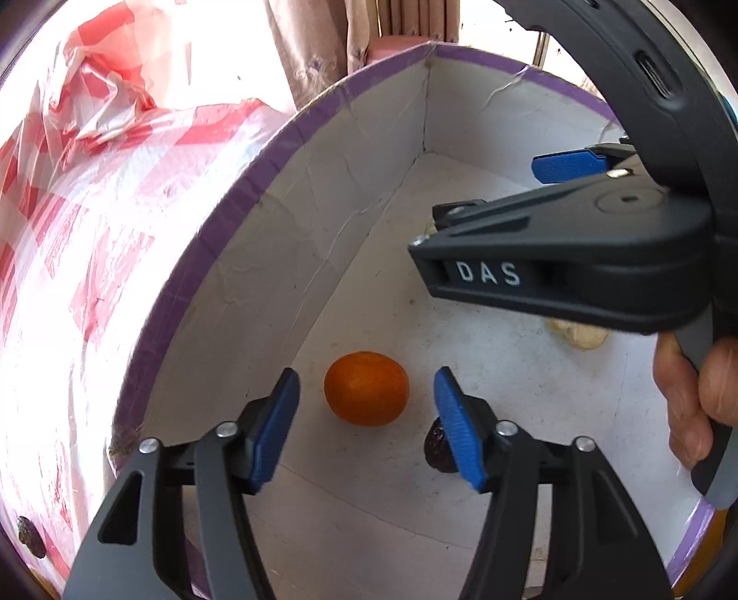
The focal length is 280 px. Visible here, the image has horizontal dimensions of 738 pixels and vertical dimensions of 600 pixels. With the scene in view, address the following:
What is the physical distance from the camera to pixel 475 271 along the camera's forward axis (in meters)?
0.070

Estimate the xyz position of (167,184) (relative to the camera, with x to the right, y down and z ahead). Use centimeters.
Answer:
(-9.5, -5.6, 10.2)

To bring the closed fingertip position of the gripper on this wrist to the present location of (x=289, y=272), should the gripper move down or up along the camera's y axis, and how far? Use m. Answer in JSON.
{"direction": "up", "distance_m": 0.050}

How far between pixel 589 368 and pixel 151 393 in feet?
0.814

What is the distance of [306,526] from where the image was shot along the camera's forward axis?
0.134m

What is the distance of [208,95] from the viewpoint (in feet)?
2.004

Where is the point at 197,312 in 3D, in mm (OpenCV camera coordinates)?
(-60, 3, 87)

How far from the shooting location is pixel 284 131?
0.099 m

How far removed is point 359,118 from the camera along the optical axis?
13.5 cm

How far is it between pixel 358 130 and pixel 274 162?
66 millimetres

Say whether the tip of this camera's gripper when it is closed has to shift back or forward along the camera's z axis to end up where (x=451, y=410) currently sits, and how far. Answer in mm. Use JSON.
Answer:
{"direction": "back", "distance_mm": 37}

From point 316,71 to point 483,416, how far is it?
1.017 meters

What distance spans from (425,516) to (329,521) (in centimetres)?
5.8

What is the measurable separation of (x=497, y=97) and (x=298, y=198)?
0.591 ft

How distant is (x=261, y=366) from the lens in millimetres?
142

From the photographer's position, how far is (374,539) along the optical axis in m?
0.129

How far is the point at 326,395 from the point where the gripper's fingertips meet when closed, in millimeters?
26

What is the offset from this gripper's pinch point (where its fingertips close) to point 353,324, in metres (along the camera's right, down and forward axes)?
(-0.009, -0.021, 0.053)

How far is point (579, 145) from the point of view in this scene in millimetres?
158

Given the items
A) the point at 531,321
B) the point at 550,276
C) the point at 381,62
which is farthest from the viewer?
the point at 531,321

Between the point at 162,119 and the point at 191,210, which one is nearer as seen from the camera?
the point at 191,210

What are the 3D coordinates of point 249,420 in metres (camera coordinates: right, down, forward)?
(-0.038, 0.037, 0.080)

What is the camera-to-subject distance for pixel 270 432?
0.252 feet

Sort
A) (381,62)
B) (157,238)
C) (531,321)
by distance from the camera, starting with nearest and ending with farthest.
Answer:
1. (157,238)
2. (381,62)
3. (531,321)

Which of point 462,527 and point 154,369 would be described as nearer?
point 154,369

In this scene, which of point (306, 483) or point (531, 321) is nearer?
point (306, 483)

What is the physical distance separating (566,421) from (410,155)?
0.782ft
